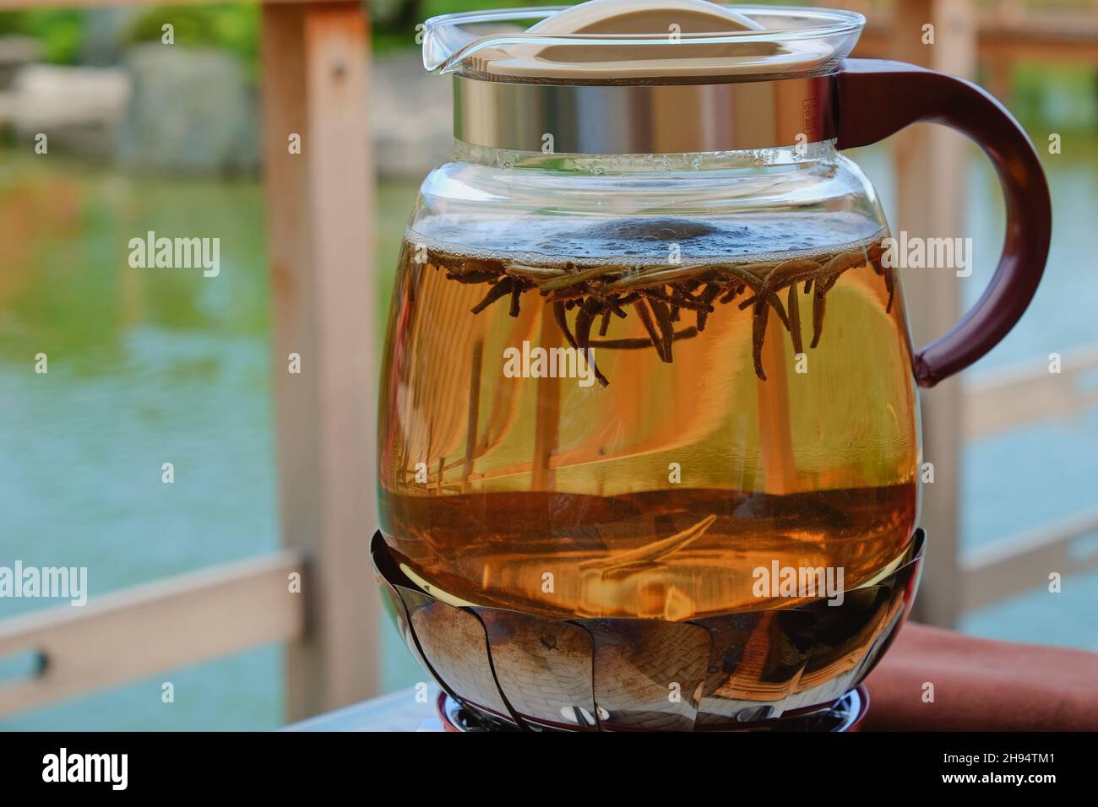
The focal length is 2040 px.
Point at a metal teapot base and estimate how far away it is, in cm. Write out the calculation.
Position in the image: (816, 720)
Edge pixels: (440, 717), (862, 717)
Apparent size = 862 - 440 = 422 px
Actual size ~ 11.3 cm
Distance from the camera = focal length * actual size / apparent size = 2040 * 11.3 / 422 = 54.6 cm
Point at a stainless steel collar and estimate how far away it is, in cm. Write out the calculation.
Position in the image: (641, 116)
Edge pixels: (453, 116), (833, 116)
Apparent size = 833 - 453 = 380 px
Actual size ~ 9.1 cm
Distance from the camera = focal length * actual size / apparent size = 2040 * 9.1 / 380 = 48.9 cm
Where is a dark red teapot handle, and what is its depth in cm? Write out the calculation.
Position in the image: (1016, 169)
Edge pixels: (901, 62), (1013, 325)
Apparent size = sqrt((1013 - 901)**2 + (325 - 62)**2) = 286 px
Actual size ~ 7.3 cm
Distance from the camera = focal length * actual size / apparent size = 2040 * 7.3 / 286 = 52.1 cm
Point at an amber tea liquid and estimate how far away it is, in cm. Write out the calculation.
Position in the image: (660, 425)
Edge pixels: (379, 434), (915, 398)
Apparent size = sqrt((915 - 379)**2 + (434 - 398)**2) = 537 px
Actual size ~ 12.9 cm
Distance from the camera = focal length * actual size / apparent size = 2040 * 12.9 / 537 = 49.0 cm
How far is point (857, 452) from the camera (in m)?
0.502
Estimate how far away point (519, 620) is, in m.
0.497
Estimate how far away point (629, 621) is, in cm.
48.7
